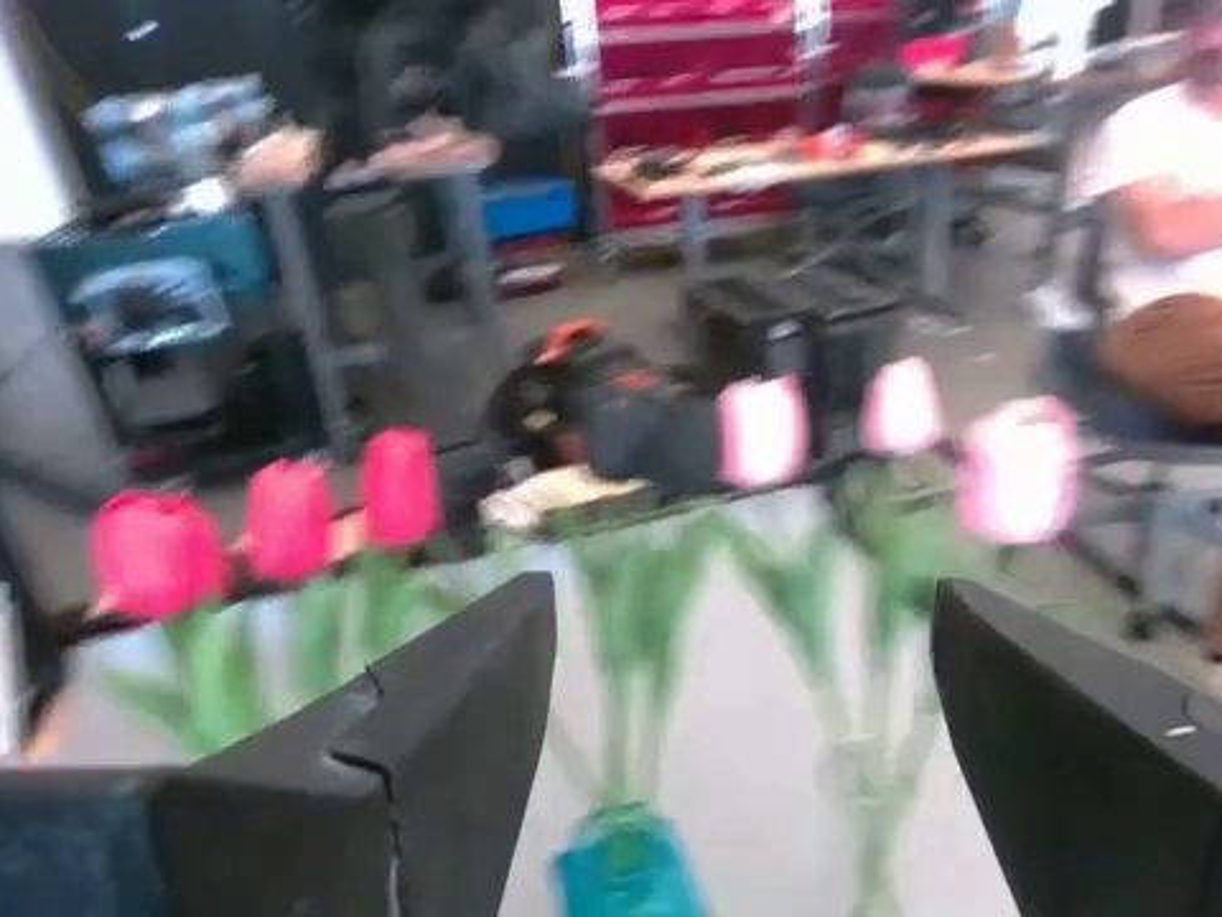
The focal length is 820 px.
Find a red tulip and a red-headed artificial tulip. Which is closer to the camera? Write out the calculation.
Red tulip: at (288, 495), depth ≈ 32.0 cm
Red-headed artificial tulip: at (400, 469), depth ≈ 36.2 cm
Depths: 32.0 < 36.2
Answer: red tulip
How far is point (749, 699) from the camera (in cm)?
63.3
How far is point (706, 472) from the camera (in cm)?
34.9
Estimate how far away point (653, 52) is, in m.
4.019
